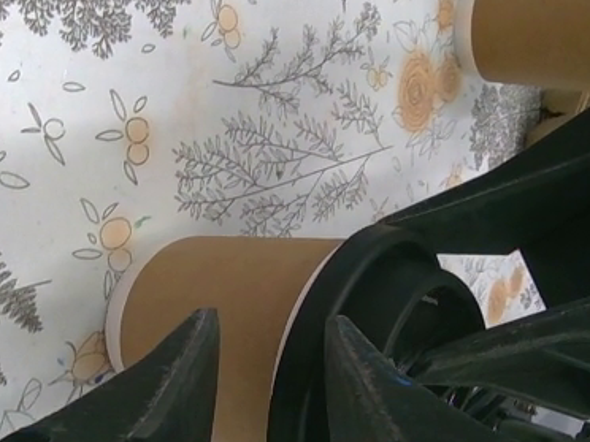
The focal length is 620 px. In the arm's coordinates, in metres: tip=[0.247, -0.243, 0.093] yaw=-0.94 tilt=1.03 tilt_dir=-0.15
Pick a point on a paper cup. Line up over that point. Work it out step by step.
Paper cup: pixel (562, 21)
Where the gripper would land: (267, 327)
Offset right in the image: about 0.258 m
Offset up in the image: about 0.100 m
Image right, in the arm's axes = (cos(yaw), sin(yaw)) = (cos(-0.94), sin(-0.94)) = (0.590, -0.808)
Image up, in the arm's axes = (-sin(yaw), cos(yaw)) = (0.808, 0.590)
Move = offset right * image right + offset up * image up = 0.258 * (0.590, -0.808) + 0.100 * (0.808, 0.590) = (0.233, -0.149) m
Goal = tip + move = (0.247, -0.243) + (0.233, -0.149) = (0.480, -0.392) m
Distance to move = sqrt(0.233^2 + (-0.149)^2) = 0.277 m
Lined up already (within 0.02 m)? 0.277 >= 0.02, so no
